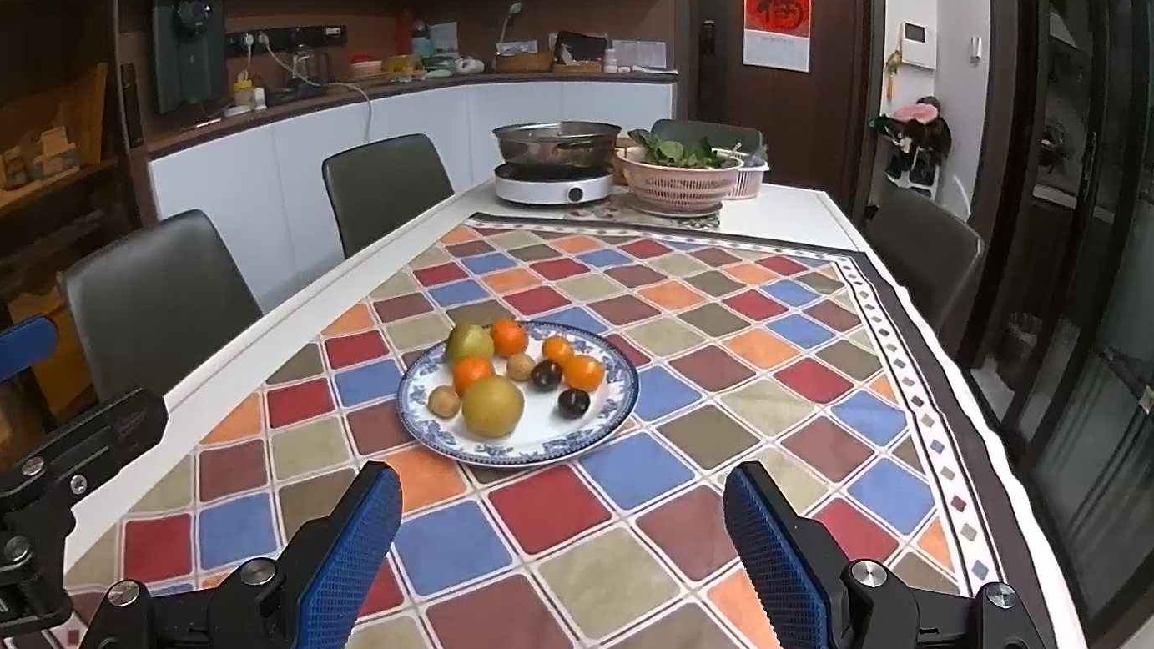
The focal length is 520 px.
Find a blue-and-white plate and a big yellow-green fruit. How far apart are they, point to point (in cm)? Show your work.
Blue-and-white plate: pixel (543, 435), depth: about 41.2 cm
Big yellow-green fruit: pixel (492, 404), depth: about 39.5 cm
Offset in the image plane: about 4.7 cm
Depth offset = 41.2 - 39.5 = 1.7 cm
Straight-line distance = sqrt(offset in the image plane^2 + depth offset^2) = sqrt(4.7^2 + 1.7^2) = 5.0 cm
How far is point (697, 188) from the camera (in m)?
0.874
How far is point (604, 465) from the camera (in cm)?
38.6
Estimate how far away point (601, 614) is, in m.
0.271
